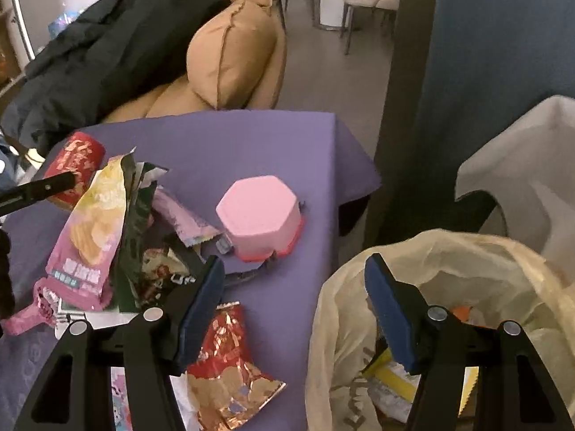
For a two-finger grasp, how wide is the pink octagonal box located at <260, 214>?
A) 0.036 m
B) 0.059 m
B)
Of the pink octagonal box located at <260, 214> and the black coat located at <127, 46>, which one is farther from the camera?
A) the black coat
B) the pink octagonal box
A)
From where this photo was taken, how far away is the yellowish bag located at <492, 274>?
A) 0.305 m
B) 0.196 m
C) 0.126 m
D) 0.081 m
B)
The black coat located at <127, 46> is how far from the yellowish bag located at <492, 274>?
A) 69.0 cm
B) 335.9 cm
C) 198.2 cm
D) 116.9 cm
A)
